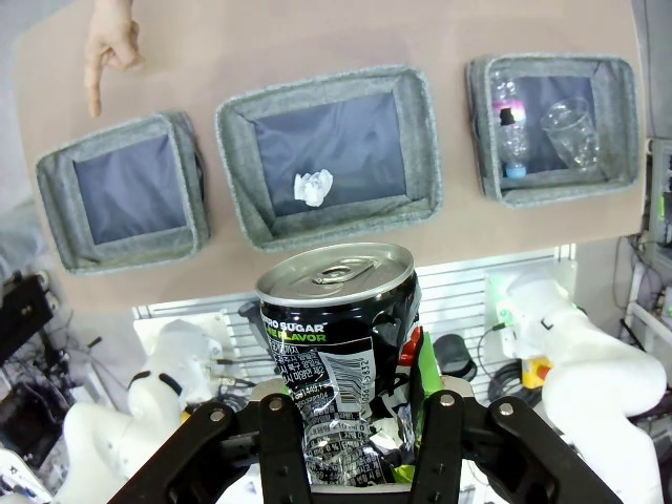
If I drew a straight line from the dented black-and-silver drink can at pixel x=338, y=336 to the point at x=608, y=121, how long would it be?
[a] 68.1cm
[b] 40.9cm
[a]
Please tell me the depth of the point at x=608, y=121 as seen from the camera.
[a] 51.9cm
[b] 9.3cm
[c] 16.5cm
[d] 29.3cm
[a]
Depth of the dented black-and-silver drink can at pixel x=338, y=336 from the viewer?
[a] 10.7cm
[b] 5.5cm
[a]
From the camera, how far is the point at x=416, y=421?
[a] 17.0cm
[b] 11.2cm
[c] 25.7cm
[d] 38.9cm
[b]
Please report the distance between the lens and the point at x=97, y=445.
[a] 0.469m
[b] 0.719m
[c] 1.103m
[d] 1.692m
[a]
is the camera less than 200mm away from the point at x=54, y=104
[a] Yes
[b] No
[b]
